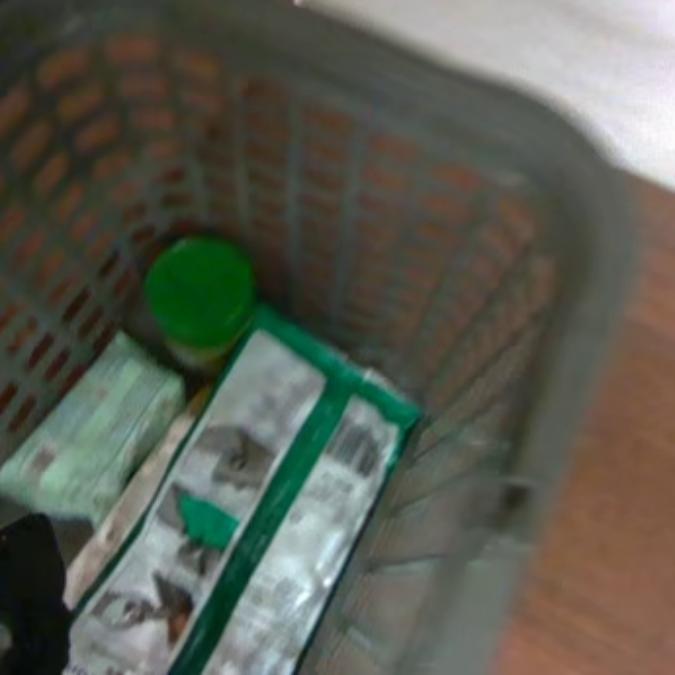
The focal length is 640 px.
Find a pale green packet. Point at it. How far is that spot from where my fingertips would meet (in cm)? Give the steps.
Where the fingertips would meet: at (369, 548), depth ≈ 9.5 cm
Pale green packet: at (67, 472), depth ≈ 39.5 cm
Ahead = object depth - fingertip depth = 39.5 - 9.5 = 30.0 cm
Right of the fingertips ≈ -19.2 cm
Down from the fingertips ≈ 5.9 cm
Total distance = √(ahead² + right² + down²) = √(30.0² + (-19.2)² + 5.9²) = 36.1 cm
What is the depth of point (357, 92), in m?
0.28
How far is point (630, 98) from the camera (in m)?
0.56
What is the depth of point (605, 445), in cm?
49.6
